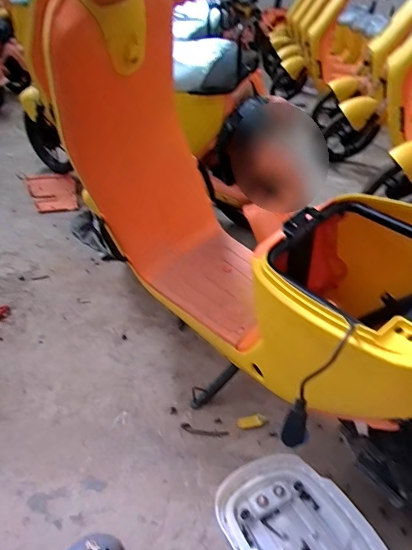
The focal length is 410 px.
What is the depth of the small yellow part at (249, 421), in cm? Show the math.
Edges: (236, 425), (266, 418)
Actual size: about 7.7 cm
Apparent size = sqrt((266 - 236)^2 + (425 - 418)^2) = 31 px
Distance = focal length * actual size / apparent size = 410 * 7.7 / 31 = 101.8 cm
